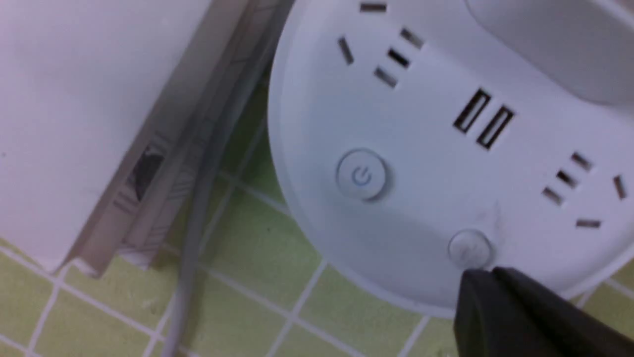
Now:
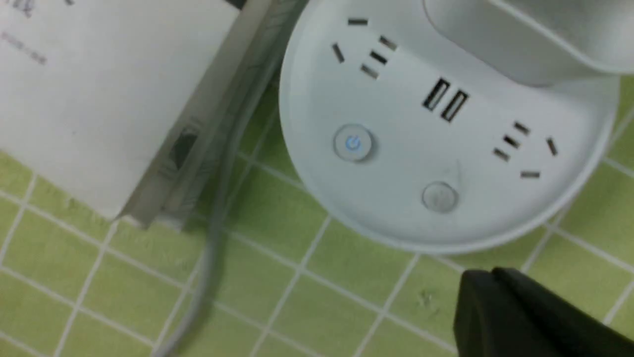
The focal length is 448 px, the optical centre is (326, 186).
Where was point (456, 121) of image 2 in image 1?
[497, 148]
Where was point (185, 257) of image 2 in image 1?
[154, 298]
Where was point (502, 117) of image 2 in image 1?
[557, 145]
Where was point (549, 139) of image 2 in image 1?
[616, 176]
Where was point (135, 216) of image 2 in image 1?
[86, 260]
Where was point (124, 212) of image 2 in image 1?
[71, 256]
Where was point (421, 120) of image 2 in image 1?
[450, 145]
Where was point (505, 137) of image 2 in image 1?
[559, 172]
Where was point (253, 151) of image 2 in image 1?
[238, 170]
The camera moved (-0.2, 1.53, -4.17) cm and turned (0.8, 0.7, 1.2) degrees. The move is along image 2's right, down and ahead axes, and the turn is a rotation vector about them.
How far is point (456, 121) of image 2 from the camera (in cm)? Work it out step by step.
Match in image 1: (497, 148)
Lens distortion: small
Corrected for the turn = (497, 148) rotated by (-0.8, -0.7, -1.2) degrees = (490, 151)
Parallax in x = 490 - 456 = 34 px
Pixels from centre = 490 - 326 = 164 px
Depth = (focal length * move right - pixels from centre * move ahead) / parallax = (448 * (-0.2) - 164 * (-4.17)) / 34 = (-89.6 - (-683.88)) / 34 = 594.28 / 34 = 17.5 cm
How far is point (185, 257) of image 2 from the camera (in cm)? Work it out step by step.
Match in image 1: (154, 298)
Lens distortion: small
Corrected for the turn = (154, 298) rotated by (-0.8, -0.7, -1.2) degrees = (150, 309)
Parallax in y = 309 - 257 = 52 px
Pixels from centre = 309 - 186 = 123 px
Depth = (focal length * move down - pixels from centre * move ahead) / parallax = (448 * 1.53 - 123 * (-4.17)) / 52 = (685.44 - (-512.91)) / 52 = 1198.35 / 52 = 23.0 cm
